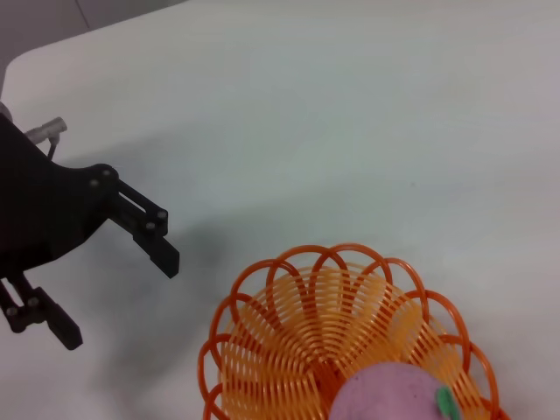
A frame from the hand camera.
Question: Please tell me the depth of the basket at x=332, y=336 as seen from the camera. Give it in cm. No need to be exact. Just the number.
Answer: 28

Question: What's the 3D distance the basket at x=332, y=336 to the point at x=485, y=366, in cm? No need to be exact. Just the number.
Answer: 8

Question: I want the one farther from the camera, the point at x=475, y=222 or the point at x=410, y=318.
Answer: point at x=475, y=222

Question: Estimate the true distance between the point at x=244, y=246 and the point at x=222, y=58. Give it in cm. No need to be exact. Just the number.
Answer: 25

